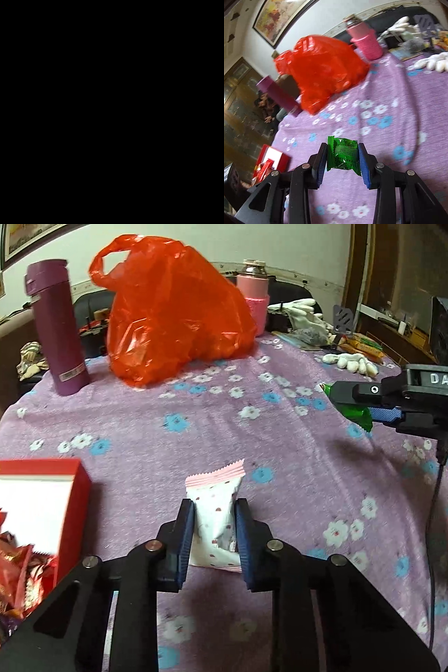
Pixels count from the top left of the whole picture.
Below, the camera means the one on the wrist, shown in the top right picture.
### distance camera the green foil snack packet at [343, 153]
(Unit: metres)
The camera is 0.107 metres from the green foil snack packet at [343, 153].

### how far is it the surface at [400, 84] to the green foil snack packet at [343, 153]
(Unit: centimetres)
Roughly 17.5 centimetres in a straight line.

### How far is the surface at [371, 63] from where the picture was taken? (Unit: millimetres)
That's 320 millimetres.

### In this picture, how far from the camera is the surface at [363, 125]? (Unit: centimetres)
It's about 19.6 centimetres away.

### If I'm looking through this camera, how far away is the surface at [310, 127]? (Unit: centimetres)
Somewhere near 30.8 centimetres.

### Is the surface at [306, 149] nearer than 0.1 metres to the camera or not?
No.

